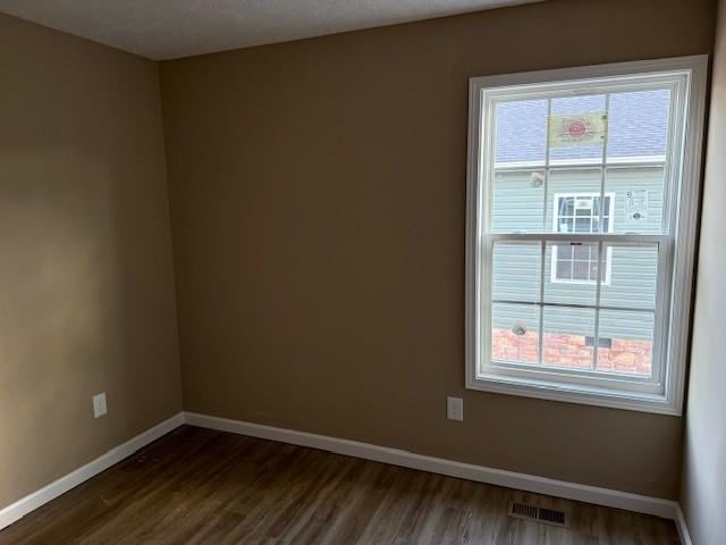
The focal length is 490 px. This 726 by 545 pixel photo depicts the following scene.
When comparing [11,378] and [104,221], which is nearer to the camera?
[11,378]

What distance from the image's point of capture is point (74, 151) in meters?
2.53

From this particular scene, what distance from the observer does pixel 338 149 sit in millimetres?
2658

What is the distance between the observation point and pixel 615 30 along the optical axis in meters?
2.10

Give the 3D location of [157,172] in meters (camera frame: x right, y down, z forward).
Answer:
(-1.28, -0.62, 3.05)

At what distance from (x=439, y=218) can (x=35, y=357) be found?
2103 millimetres

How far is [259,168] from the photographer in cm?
287

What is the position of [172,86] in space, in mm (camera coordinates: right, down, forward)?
(-1163, -1136, 3014)

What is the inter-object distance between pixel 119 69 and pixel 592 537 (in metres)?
3.35

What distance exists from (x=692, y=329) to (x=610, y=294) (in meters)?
0.35

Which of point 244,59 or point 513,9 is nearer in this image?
point 513,9

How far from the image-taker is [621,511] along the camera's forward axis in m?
2.31

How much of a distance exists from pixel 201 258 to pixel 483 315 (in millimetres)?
1775

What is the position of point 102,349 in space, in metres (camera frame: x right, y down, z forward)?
(-1.46, 0.43, 2.76)

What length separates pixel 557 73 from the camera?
219 centimetres

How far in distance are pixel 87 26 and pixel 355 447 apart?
2599 mm

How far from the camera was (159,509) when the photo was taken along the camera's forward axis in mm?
2410

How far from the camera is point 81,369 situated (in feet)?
8.64

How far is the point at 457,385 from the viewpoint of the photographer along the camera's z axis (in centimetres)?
258

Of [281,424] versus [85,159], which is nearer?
[85,159]

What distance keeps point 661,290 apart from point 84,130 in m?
2.94
